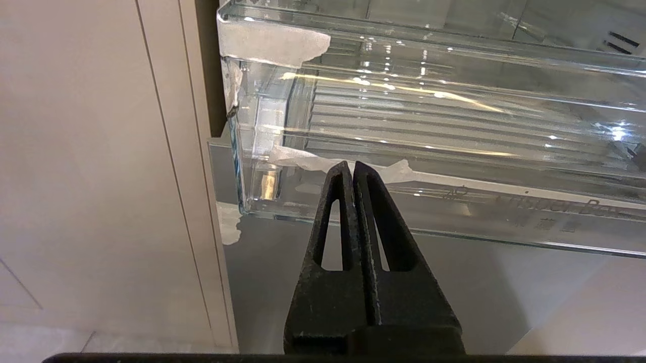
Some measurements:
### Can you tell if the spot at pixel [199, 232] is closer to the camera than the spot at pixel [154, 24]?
No.

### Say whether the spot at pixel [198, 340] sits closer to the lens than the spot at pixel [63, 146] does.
No.

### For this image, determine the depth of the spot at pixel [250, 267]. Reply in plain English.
Approximately 546 millimetres.

